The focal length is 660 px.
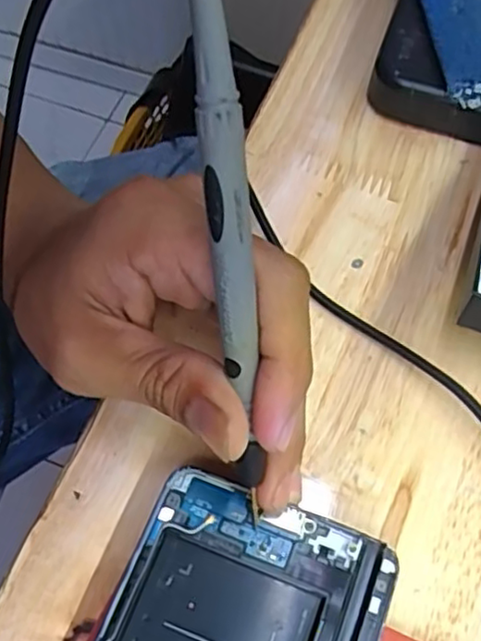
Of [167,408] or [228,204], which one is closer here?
[228,204]

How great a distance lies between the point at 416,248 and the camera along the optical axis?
265mm

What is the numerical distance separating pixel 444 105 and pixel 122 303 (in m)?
0.169

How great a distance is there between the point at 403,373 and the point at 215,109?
5.30 inches

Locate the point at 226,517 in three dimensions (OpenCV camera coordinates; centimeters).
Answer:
(-0.5, 6.3, 20.7)

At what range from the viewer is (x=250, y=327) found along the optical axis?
0.544 feet

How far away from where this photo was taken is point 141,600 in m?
0.198

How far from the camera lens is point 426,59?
0.916ft

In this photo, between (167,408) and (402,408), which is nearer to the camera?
(167,408)

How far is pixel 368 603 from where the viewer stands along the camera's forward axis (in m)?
0.194

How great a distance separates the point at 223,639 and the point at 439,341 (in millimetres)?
130

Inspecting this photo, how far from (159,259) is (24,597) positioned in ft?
0.393

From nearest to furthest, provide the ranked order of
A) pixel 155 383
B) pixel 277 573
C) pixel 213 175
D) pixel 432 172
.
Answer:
pixel 213 175, pixel 155 383, pixel 277 573, pixel 432 172

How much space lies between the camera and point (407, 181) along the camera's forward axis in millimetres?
280

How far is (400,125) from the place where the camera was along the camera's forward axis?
0.293m

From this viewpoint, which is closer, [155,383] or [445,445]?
[155,383]

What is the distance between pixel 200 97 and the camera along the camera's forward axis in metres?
0.138

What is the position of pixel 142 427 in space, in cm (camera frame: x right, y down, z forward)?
(-3.4, 3.8, 23.0)

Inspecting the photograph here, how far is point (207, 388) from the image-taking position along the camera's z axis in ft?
0.559

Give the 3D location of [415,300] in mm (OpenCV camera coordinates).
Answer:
(67, -8, 253)

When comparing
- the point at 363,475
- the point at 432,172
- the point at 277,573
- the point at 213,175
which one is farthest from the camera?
the point at 432,172

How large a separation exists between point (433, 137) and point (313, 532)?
0.590 ft

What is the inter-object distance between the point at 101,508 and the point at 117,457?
0.059 feet
